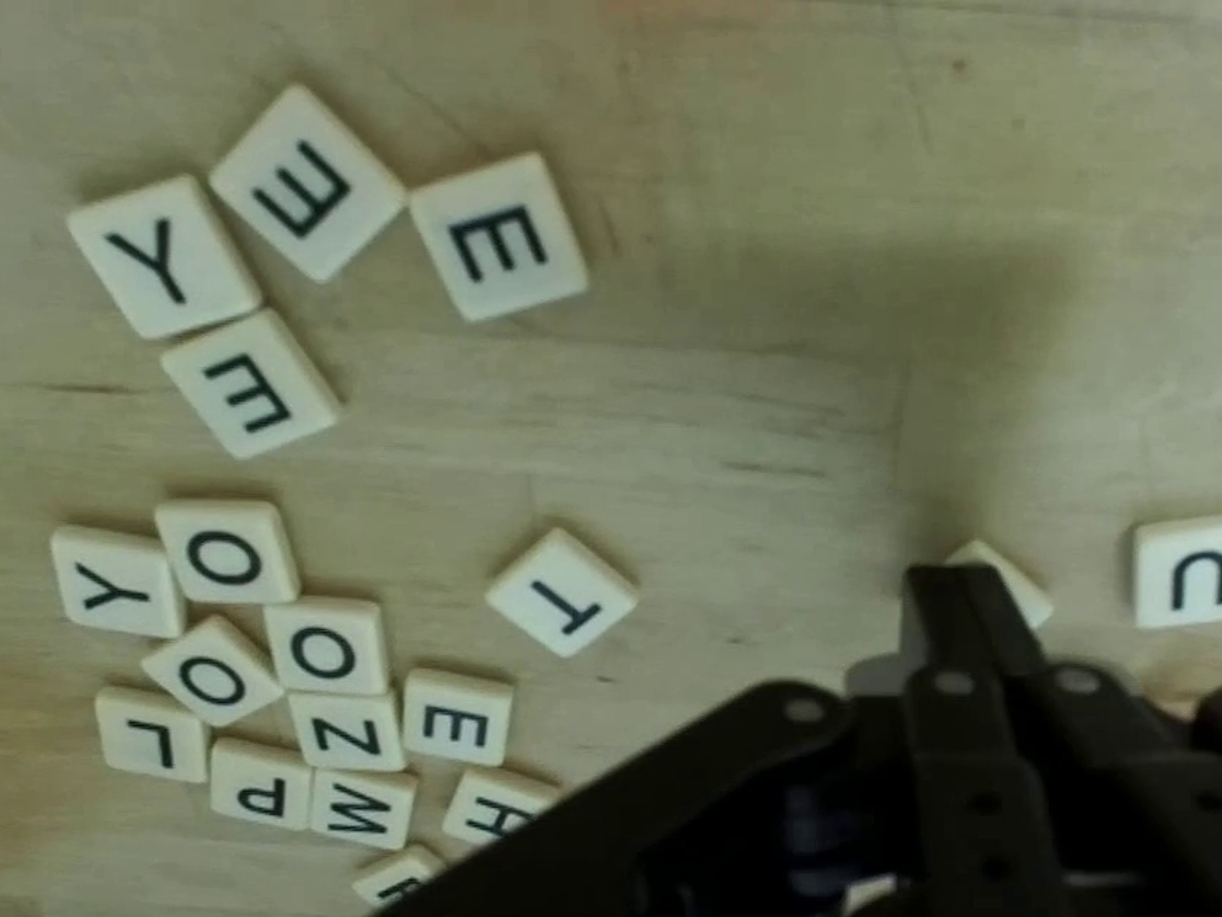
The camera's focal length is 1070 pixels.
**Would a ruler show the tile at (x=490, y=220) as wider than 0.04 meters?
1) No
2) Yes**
1) No

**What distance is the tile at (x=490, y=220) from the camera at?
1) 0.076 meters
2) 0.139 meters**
2) 0.139 meters

